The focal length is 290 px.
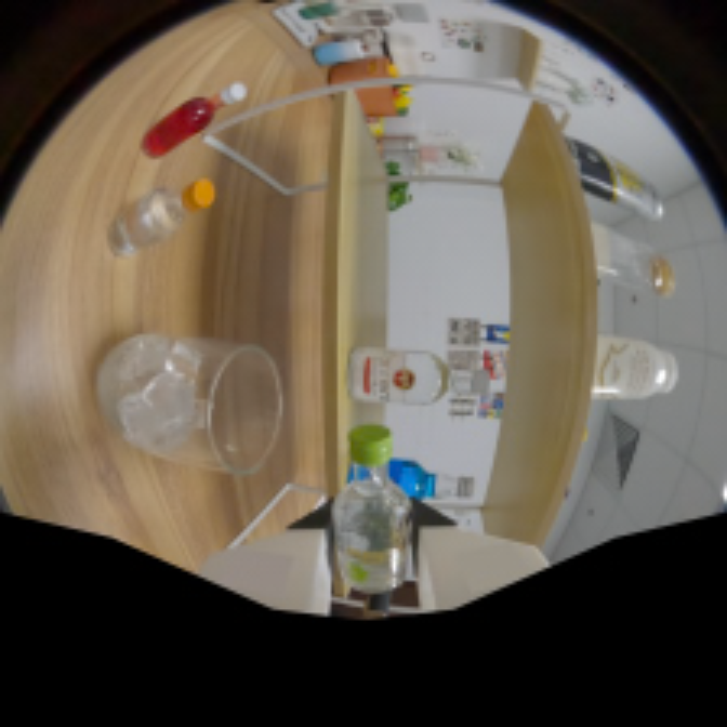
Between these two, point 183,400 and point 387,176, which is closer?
point 183,400

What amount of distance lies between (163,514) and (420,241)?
2.015m

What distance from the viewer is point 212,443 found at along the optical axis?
0.099 m

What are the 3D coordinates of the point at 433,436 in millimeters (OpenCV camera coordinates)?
(520, 532, 2035)

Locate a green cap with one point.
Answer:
(371,446)

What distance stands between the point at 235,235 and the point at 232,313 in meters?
0.092

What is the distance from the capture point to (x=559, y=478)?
0.152 metres

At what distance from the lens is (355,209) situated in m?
0.191

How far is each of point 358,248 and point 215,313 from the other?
16.6cm

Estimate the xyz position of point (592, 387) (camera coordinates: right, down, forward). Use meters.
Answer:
(0.147, 0.014, 0.137)

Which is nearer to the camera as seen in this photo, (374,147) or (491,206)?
(374,147)

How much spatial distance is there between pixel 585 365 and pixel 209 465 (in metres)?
0.216

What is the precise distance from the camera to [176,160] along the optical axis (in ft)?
0.523

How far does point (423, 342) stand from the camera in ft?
6.384

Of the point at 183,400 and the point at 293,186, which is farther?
the point at 293,186

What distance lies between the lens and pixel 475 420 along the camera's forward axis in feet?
6.406

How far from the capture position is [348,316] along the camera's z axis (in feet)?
0.629

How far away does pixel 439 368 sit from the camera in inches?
7.31
